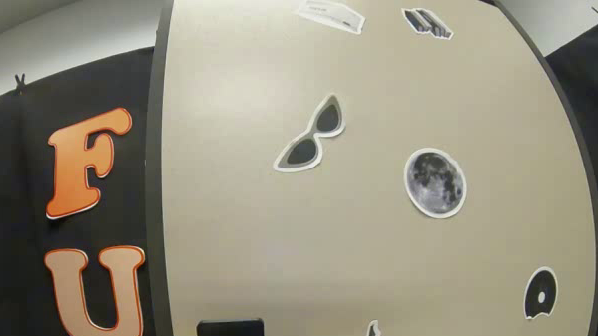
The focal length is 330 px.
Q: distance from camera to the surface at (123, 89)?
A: The camera is 79.4 cm from the surface at (123, 89).
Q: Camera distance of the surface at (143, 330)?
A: Estimated at 55.7 cm.
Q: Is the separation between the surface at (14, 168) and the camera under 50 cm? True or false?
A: false
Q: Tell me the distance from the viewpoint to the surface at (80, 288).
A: 58.3 cm, roughly.
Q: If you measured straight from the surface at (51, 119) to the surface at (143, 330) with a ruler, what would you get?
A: I'd say 73.1 cm.
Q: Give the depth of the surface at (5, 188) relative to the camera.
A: Roughly 65.4 cm.
